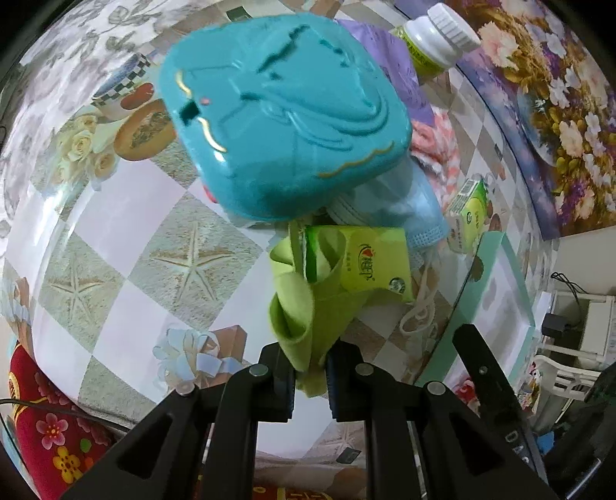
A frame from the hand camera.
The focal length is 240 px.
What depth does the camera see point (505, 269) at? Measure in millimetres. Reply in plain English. Approximately 242 millimeters.
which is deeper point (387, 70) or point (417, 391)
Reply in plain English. The more distant is point (387, 70).
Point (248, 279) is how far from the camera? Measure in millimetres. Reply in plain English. The depth is 143 millimeters.
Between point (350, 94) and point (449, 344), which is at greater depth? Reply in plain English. That's point (449, 344).
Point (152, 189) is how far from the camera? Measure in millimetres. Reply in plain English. 116 millimeters, roughly.
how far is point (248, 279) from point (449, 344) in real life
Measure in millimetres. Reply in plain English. Somewhere around 194 millimeters.
